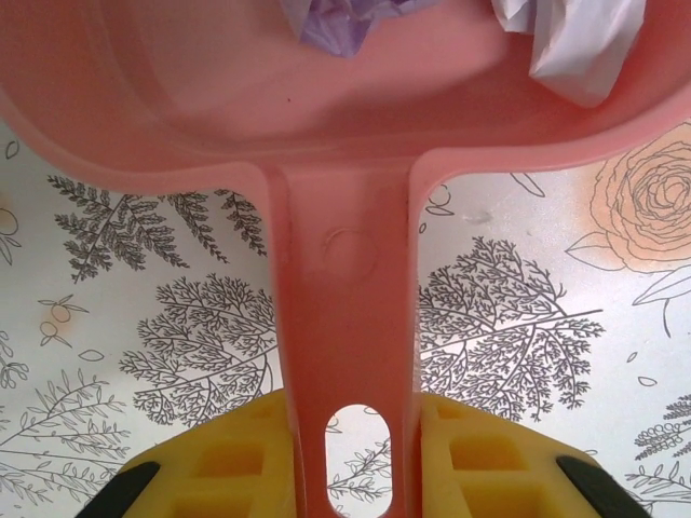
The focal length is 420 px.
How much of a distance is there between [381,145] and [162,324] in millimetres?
92

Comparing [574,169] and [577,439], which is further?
[577,439]

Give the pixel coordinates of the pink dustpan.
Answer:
(346,162)

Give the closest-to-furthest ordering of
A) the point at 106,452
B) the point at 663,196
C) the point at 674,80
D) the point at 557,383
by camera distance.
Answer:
the point at 674,80
the point at 663,196
the point at 557,383
the point at 106,452

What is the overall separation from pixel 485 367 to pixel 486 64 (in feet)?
0.276

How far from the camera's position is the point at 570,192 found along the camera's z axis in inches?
4.21

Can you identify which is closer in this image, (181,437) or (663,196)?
(181,437)

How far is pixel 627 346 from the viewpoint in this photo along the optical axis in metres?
0.119

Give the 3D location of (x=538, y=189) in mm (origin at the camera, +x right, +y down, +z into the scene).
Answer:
(49, -18, 108)

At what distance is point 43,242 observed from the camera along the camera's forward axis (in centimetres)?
13.2

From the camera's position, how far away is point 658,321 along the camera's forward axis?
0.115m

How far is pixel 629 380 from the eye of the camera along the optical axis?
12.3 centimetres

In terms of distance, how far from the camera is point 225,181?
0.067m

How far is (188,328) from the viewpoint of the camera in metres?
0.136

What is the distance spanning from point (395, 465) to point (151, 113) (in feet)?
0.319

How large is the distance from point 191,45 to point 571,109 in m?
0.089

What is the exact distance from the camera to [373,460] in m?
0.145

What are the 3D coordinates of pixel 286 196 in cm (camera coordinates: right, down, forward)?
(-1.0, -1.0, 6.9)
